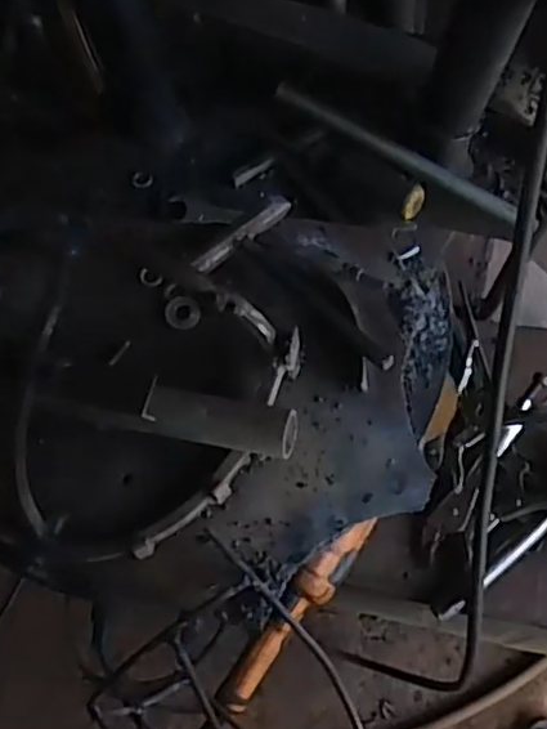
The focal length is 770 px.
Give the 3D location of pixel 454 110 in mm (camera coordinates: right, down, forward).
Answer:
(142, -200, 588)

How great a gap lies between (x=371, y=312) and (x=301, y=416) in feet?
0.31

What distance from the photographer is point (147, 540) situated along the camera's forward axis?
0.50 metres

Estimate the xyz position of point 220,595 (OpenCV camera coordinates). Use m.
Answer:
(-0.032, 0.142, 0.482)

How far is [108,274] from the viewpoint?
1.894ft

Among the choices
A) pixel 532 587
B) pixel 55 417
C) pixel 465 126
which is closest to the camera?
pixel 55 417

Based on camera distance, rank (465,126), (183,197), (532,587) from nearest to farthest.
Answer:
(465,126) → (183,197) → (532,587)

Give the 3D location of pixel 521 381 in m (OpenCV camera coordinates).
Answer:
(0.281, 0.019, 0.864)

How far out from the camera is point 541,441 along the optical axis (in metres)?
0.81

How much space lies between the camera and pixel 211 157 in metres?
0.68

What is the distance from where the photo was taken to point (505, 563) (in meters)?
0.78

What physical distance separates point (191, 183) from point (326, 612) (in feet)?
2.77

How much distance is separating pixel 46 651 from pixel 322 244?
99.7 cm

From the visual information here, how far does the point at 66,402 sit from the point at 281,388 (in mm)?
150

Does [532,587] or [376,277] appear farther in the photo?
[532,587]

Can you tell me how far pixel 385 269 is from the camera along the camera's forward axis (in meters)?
0.58

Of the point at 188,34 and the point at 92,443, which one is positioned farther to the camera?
the point at 188,34

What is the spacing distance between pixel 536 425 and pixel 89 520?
19.44 inches

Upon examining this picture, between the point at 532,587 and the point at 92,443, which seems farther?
the point at 532,587

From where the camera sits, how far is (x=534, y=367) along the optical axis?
0.87 m

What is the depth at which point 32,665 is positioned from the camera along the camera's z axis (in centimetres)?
130.5

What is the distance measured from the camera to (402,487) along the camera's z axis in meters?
0.50

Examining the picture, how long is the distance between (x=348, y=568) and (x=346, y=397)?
0.30 meters
